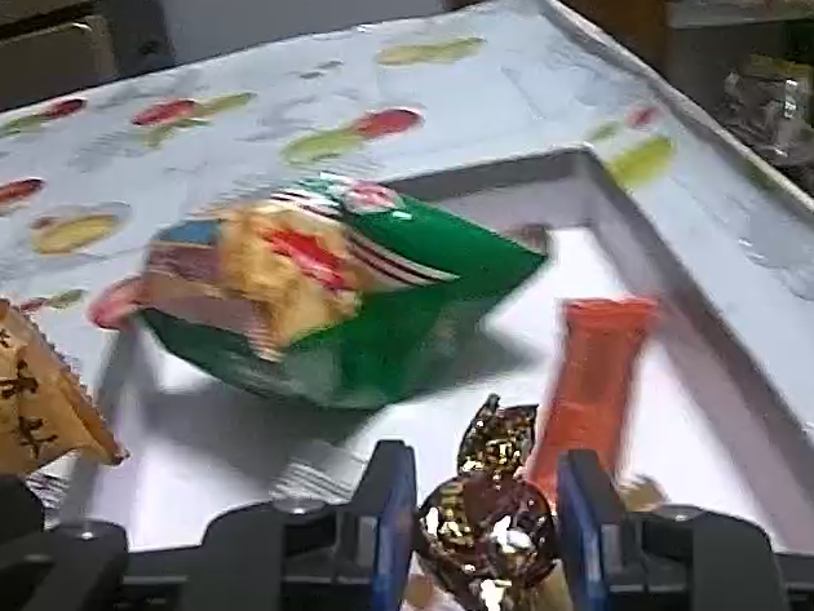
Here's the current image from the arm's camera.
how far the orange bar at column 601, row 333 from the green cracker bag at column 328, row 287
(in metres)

0.095 m.

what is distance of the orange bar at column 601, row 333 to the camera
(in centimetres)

32.3 cm.

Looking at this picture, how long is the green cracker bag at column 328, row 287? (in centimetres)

11.7 cm.

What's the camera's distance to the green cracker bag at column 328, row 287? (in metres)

0.293 m.

